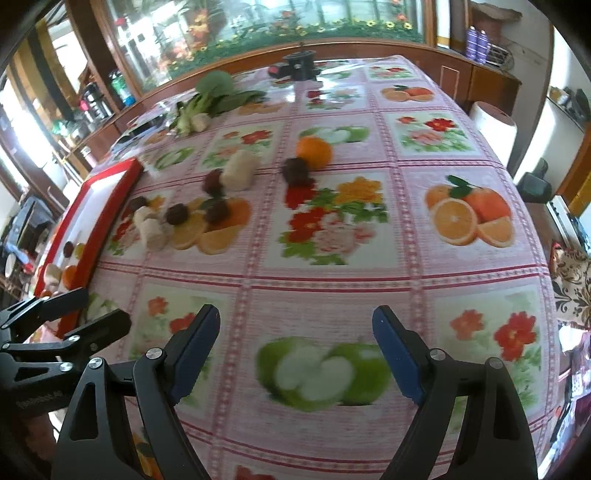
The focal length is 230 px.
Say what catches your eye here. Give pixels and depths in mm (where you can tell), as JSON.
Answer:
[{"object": "white roll", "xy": [493, 129]}, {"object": "orange", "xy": [314, 152], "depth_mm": 194}]

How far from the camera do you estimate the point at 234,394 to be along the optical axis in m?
0.123

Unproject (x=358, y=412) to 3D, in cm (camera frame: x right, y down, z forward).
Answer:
(3.8, 9.8, 10.3)

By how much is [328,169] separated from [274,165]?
2.33 inches

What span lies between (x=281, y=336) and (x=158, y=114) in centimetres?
64.7

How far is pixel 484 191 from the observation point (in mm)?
148

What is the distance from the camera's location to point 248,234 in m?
0.189

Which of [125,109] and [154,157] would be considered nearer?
[154,157]

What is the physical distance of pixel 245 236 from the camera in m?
0.188

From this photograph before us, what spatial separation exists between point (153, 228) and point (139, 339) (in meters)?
0.105

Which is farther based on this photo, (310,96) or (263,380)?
(310,96)

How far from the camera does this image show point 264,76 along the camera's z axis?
0.429 m

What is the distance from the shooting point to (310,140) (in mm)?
195

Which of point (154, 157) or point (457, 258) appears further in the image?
point (154, 157)

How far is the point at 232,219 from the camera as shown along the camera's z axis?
0.660 feet

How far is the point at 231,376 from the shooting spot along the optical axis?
13.0 cm

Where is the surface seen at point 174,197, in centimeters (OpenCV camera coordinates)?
(-14.2, -5.9, 24.0)

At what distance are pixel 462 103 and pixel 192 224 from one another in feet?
4.695
